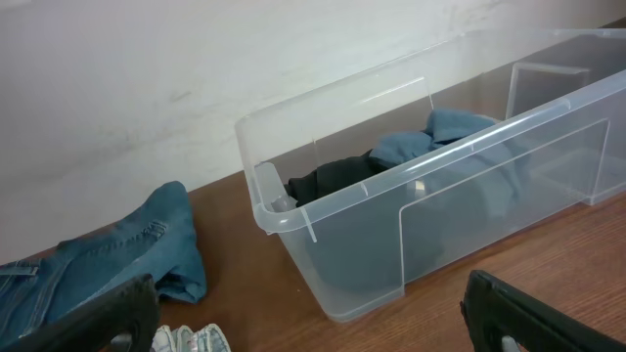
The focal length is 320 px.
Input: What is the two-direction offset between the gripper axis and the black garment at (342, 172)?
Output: right 3.6 centimetres; down 9.9 centimetres
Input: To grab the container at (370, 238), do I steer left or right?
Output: right
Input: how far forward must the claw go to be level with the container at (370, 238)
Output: 11.9 centimetres
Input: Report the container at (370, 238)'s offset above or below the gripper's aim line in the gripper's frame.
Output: down 7.1 centimetres
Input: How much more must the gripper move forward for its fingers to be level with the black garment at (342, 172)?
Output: 29.1 centimetres
